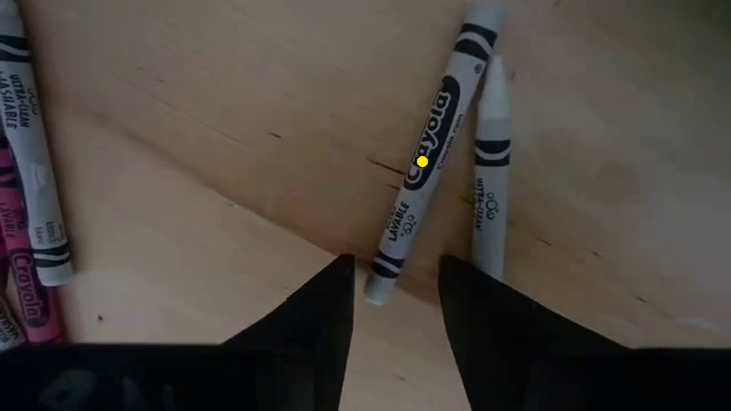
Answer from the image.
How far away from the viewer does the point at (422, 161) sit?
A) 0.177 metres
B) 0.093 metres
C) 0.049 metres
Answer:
B) 0.093 metres
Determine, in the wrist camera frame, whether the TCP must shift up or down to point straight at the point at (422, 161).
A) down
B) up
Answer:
B) up
